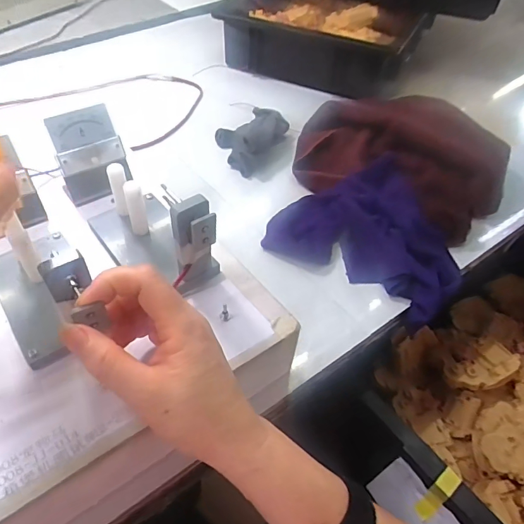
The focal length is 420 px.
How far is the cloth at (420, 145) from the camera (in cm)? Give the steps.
Edge pixels: (308, 119), (502, 197)
Physical size ≈ 27.1 cm
Size in pixels = √((502 - 308)² + (197 - 119)²) = 209 px
Depth = focal length × physical size / size in pixels = 420 × 27.1 / 209 = 54.5 cm
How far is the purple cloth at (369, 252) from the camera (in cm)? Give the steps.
Edge pixels: (329, 189), (416, 330)
Physical size ≈ 19.0 cm
Size in pixels = √((416 - 329)² + (330 - 189)²) = 166 px
Depth = focal length × physical size / size in pixels = 420 × 19.0 / 166 = 48.1 cm
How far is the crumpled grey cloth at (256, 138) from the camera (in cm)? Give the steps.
Edge pixels: (278, 111), (231, 168)
Physical size ≈ 10.3 cm
Size in pixels = √((278 - 231)² + (168 - 111)²) = 74 px
Depth = focal length × physical size / size in pixels = 420 × 10.3 / 74 = 58.5 cm
